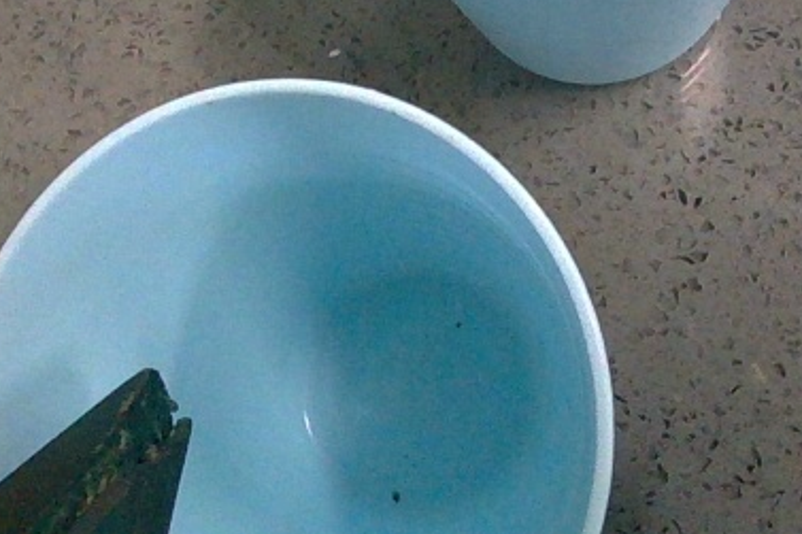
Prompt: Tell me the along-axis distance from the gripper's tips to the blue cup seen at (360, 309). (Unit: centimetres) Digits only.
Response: 6.2

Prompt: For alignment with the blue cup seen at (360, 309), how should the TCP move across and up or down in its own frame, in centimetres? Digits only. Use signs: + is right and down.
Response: (-2.5, 3.6)

